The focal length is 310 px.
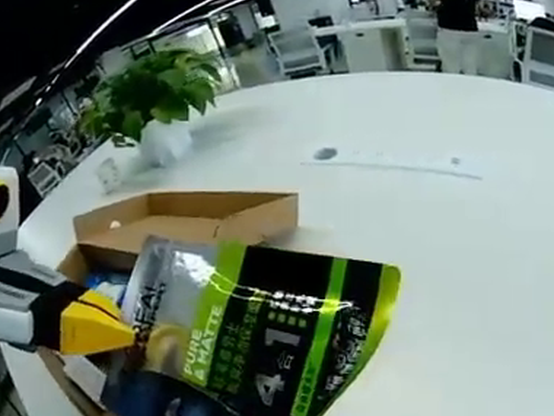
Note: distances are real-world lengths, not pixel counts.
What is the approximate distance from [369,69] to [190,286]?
321.1 cm

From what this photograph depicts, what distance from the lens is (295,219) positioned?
14.26 inches

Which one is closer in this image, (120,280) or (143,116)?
(120,280)

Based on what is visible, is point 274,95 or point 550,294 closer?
point 550,294

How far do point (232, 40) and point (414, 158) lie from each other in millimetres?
5979

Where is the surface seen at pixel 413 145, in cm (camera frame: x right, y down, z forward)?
(21.9, -11.4, 47.1)

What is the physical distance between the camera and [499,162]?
377mm

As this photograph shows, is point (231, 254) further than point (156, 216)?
No

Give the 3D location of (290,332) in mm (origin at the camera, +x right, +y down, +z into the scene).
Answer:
(6, 51, 120)

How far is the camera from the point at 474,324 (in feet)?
0.687

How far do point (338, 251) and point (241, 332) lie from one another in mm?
217

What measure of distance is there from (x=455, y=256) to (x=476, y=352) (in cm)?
10.8

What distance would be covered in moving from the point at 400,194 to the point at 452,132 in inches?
8.67

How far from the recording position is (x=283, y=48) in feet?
10.124

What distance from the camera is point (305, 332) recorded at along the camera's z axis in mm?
118

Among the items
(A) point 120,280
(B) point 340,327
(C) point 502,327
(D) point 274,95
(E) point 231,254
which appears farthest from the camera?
(D) point 274,95

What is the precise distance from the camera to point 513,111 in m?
0.506

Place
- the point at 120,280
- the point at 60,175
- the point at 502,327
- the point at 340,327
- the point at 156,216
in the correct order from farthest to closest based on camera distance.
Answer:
1. the point at 60,175
2. the point at 156,216
3. the point at 120,280
4. the point at 502,327
5. the point at 340,327

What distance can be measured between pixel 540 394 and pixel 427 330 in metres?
0.117

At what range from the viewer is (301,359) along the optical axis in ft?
0.369

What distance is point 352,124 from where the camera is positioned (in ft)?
1.962

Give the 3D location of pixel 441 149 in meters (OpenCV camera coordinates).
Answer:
(0.254, -0.106, 0.439)

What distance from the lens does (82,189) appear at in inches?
40.40
